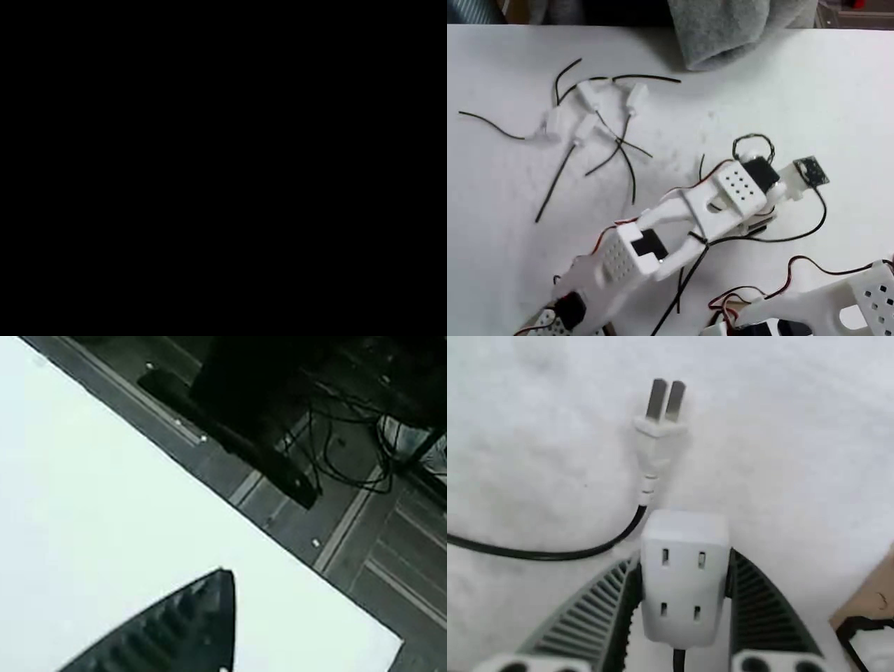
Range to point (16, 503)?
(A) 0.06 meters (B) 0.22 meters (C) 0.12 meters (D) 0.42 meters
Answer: D
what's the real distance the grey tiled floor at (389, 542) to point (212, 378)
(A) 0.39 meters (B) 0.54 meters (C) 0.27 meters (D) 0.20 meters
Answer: B
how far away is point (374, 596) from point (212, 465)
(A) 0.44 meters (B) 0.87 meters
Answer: A
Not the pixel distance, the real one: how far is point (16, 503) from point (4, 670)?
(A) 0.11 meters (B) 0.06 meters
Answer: A
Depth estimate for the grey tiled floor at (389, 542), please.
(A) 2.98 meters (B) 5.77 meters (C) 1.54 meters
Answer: C
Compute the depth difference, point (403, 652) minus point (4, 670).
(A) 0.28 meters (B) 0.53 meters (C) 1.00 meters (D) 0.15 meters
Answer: C
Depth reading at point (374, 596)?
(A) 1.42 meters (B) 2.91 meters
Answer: A
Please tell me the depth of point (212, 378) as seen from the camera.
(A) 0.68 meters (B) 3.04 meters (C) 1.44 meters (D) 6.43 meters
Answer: C
